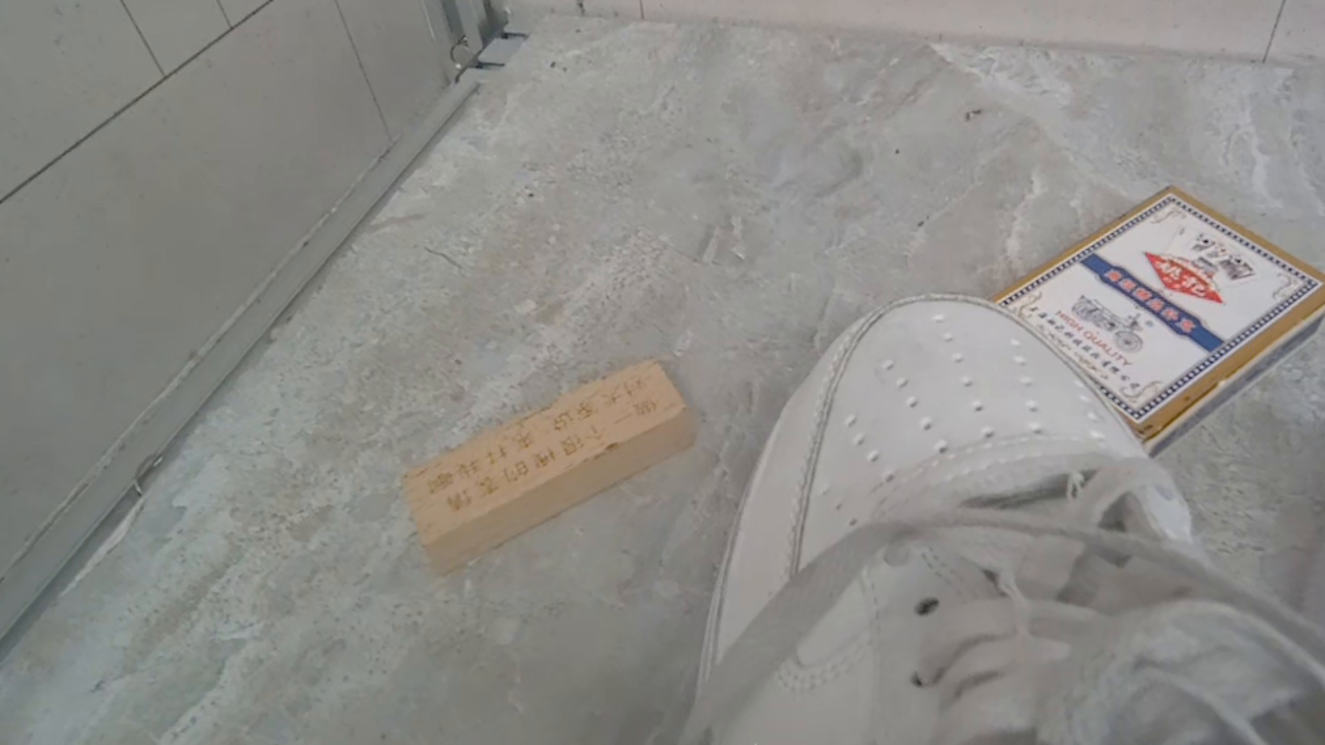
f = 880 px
### Tell me the distance between the camera and the wooden block at 547,461. Answer in inches. Use a full sentence.
As far as I can tell, the wooden block at 547,461 is 9 in from the camera.

### Estimate the actual length of the wooden block at 547,461. Answer in inches. Use a full sentence.
Judging from the image, the wooden block at 547,461 is about 3 in long.

### Not the length, the width: how wide is the wooden block at 547,461 (inches)? Tell me briefly.
Edge to edge, the wooden block at 547,461 spans 1 in.

### Using depth, how far is the wooden block at 547,461 from the playing-card box at 1167,305 (inches)? Use a full sentence.
Going straight from the wooden block at 547,461 to the playing-card box at 1167,305 covers 7 in.

### What's the depth to the playing-card box at 1167,305 (inches)? Use a full sentence.
In this image, the depth of the playing-card box at 1167,305 is roughly 10 in.

